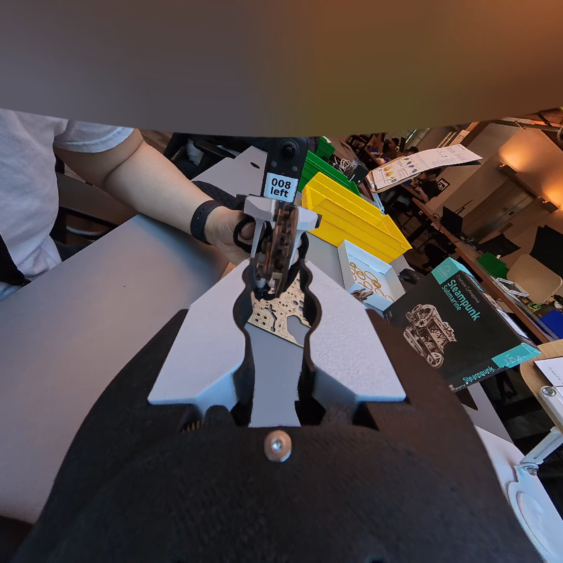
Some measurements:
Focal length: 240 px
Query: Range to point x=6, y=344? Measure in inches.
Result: 7.3 in.
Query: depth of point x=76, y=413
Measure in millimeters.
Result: 180 mm.
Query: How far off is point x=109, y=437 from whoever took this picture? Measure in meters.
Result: 0.055 m.
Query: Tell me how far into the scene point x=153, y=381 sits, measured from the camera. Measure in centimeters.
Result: 6.7 cm.
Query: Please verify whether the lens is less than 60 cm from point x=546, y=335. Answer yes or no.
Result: No.
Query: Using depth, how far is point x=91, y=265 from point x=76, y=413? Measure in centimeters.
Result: 15.8 cm.
